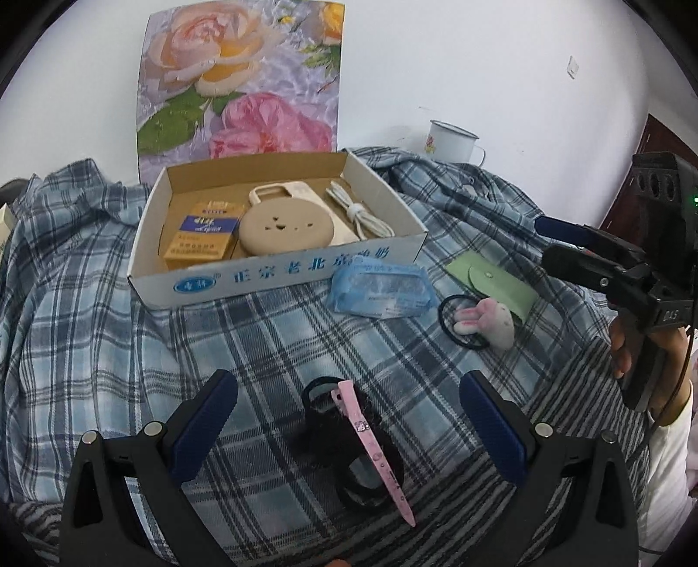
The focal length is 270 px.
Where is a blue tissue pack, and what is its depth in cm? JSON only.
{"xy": [367, 288], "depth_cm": 18.2}
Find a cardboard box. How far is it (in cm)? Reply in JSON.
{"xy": [161, 286], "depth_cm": 15.1}
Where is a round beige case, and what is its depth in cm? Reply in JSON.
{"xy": [279, 225], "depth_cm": 21.4}
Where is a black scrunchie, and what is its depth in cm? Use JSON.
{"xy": [333, 442], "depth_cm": 13.0}
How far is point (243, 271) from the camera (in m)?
0.172
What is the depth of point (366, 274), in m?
0.182
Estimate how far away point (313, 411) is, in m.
0.139
